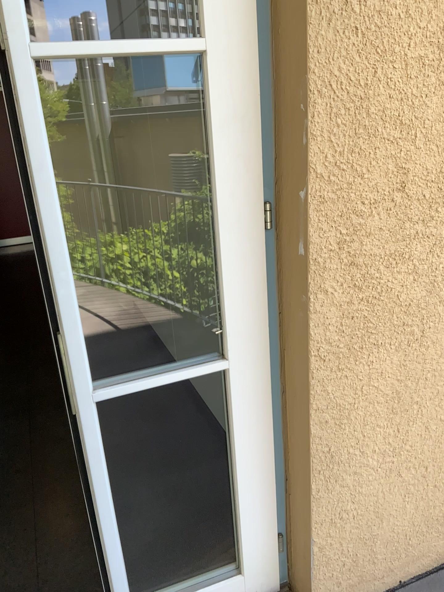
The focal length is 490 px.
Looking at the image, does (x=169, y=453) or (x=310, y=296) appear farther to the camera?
(x=169, y=453)

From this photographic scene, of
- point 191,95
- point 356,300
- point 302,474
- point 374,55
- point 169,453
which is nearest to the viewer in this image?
point 374,55

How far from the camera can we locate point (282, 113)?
45.6 inches

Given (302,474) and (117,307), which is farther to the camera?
(117,307)

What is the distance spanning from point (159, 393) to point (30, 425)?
74 cm

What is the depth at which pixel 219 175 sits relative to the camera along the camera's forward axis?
118 cm

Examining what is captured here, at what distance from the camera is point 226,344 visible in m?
1.34

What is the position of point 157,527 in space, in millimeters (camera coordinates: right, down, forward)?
(-257, 960, 1997)

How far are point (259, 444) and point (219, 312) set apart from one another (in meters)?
0.46

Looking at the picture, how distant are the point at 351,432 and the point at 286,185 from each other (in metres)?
0.73

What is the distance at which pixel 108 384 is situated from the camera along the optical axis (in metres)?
1.30

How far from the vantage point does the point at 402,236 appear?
4.15ft

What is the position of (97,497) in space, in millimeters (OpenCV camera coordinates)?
(-336, 564, 1343)

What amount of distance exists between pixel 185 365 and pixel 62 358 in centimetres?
31

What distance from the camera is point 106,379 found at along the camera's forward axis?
1.32 metres

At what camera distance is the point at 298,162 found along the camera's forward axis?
3.74 feet

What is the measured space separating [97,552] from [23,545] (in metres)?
0.69

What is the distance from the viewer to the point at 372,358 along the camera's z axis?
1.36 m

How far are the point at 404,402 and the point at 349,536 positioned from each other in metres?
0.47

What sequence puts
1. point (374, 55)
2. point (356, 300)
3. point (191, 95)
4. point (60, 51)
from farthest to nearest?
1. point (191, 95)
2. point (356, 300)
3. point (374, 55)
4. point (60, 51)

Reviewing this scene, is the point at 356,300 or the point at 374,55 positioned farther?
the point at 356,300

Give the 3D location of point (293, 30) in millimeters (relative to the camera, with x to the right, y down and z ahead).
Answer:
(153, -547, 1042)

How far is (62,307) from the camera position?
3.80ft
